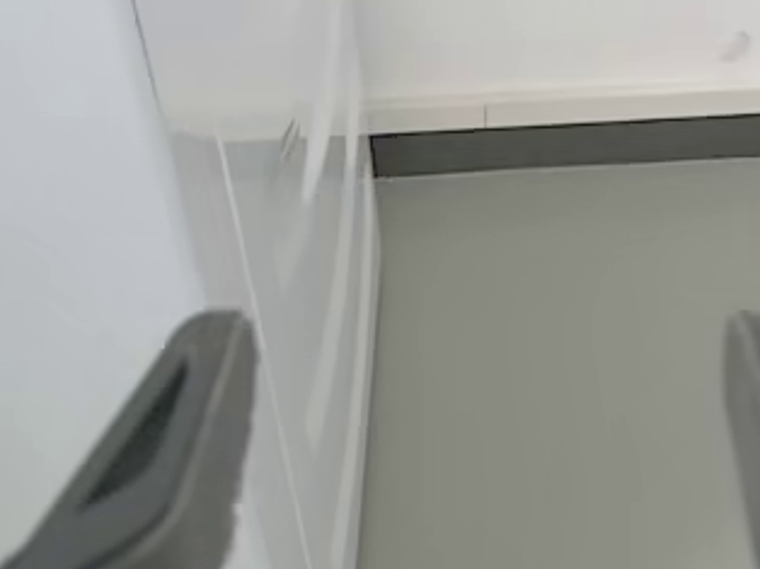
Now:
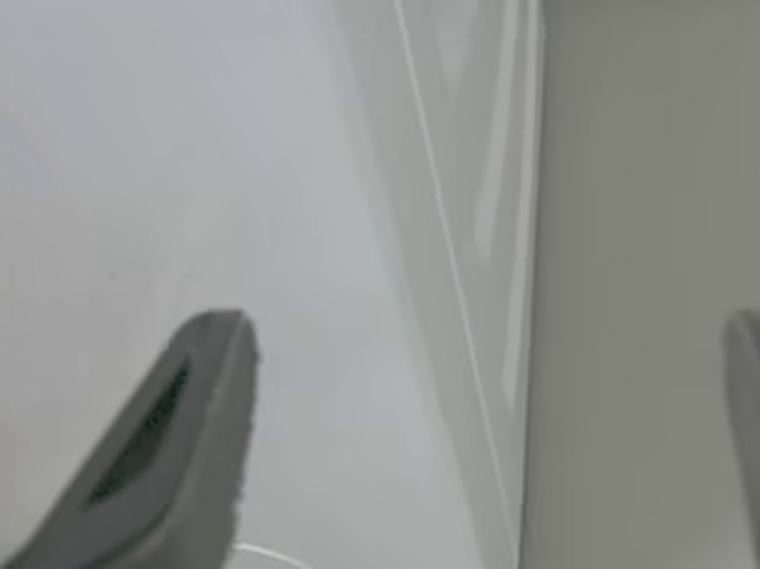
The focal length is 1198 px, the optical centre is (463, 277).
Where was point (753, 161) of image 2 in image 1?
[563, 360]
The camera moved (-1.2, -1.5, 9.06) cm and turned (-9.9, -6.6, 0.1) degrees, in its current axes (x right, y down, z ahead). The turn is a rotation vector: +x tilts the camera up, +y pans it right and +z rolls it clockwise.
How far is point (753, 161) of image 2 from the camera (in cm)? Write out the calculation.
Same point in image 1: (563, 360)
Lens distortion: small
Corrected for the turn = (563, 360) rotated by (9.9, 6.6, -0.1) degrees = (705, 152)
Disparity in x = 705 - 753 = -48 px
Pixels from centre = 705 - 463 = 242 px
Depth = (focal length * move right - pixels from centre * move ahead) / disparity = (1198 * (-1.2) - 242 * 9.06) / (-48) = (-1437.6 - 2192.52) / (-48) = -3630.12 / (-48) = 75.6 cm
